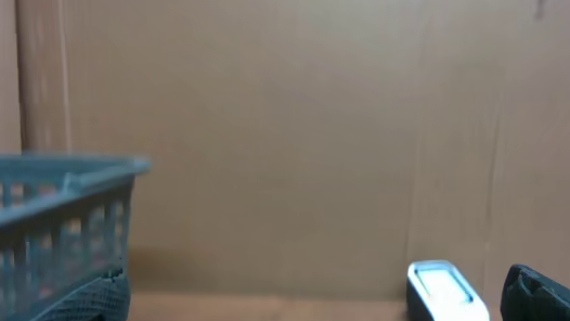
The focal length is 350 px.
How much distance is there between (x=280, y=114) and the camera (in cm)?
63.8

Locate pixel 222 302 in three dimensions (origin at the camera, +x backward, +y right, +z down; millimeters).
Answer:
(-647, -112, 257)

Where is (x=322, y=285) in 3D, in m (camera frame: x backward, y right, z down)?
(-0.668, 0.072, 0.239)

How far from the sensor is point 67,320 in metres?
0.074

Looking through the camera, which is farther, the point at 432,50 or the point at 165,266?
the point at 165,266

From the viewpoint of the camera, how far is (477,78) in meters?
0.581

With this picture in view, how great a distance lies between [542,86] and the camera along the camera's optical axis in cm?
56.9

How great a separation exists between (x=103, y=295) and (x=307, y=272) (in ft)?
2.027

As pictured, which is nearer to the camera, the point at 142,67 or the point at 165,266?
the point at 142,67

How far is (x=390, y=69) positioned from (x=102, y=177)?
1.549ft

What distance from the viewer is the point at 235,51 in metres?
0.635

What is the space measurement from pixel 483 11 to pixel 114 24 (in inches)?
25.77

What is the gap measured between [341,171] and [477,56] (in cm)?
30.5

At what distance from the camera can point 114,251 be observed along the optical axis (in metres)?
0.393

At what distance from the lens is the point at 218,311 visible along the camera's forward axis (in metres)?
0.618

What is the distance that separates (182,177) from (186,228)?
0.100 meters

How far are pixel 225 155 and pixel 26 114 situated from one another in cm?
41.2

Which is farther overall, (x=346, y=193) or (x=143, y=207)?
(x=143, y=207)

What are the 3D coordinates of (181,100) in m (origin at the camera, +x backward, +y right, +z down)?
(-0.664, -0.189, -0.111)

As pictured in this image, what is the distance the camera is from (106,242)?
0.371 m

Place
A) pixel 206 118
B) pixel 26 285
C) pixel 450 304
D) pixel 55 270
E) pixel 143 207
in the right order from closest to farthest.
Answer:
pixel 26 285 → pixel 55 270 → pixel 450 304 → pixel 206 118 → pixel 143 207

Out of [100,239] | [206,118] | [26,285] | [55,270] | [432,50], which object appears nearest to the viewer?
[26,285]

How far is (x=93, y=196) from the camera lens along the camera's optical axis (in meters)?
0.326
